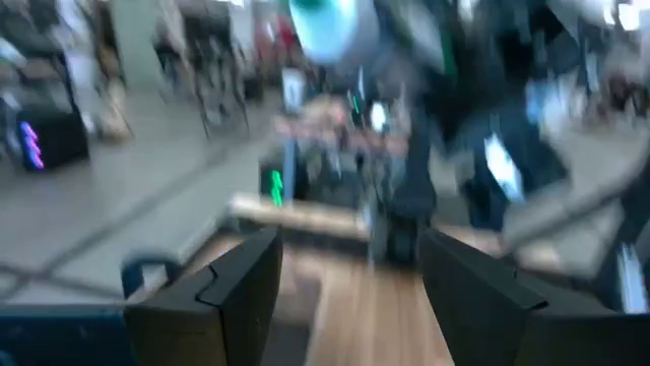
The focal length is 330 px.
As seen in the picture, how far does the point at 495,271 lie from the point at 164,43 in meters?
5.68

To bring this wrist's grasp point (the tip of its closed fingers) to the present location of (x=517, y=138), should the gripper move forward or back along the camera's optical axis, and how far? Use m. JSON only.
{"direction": "forward", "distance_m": 0.111}

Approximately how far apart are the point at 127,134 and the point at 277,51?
266.3 cm

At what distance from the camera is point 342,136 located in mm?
1609

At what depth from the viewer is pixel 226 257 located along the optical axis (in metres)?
0.08

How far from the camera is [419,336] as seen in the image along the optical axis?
49.3 centimetres

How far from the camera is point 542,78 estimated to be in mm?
223

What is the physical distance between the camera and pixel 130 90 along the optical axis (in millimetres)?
5187

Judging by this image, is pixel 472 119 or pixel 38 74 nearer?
pixel 472 119

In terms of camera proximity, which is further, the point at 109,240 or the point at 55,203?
the point at 55,203

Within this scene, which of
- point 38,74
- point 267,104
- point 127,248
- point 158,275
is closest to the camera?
point 158,275

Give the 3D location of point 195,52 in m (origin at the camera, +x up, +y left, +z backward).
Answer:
(1.961, 1.931, -4.802)

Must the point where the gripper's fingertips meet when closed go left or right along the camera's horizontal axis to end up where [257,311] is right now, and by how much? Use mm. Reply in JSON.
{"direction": "left", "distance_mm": 27}

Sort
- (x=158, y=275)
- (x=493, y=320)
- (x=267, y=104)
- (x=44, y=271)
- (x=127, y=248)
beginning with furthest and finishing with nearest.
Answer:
(x=267, y=104)
(x=127, y=248)
(x=44, y=271)
(x=158, y=275)
(x=493, y=320)

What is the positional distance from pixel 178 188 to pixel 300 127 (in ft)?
5.63

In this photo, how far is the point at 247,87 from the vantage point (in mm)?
5262

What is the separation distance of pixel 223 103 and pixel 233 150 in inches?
53.06

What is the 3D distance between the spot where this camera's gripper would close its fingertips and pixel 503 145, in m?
0.16

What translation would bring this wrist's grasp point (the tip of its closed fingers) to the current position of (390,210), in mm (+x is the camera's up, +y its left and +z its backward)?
(-27, -107, -501)

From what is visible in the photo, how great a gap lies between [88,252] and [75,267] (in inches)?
5.88

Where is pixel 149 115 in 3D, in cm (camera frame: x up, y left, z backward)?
(107.6, 270.3, -498.6)

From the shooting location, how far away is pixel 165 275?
21.13 inches

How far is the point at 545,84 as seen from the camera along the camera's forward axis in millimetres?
223

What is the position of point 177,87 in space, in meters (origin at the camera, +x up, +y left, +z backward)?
(1.527, 2.335, -5.099)

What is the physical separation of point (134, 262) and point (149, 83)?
18.170 feet

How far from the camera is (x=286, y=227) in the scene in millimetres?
725

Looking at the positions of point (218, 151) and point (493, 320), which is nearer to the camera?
point (493, 320)
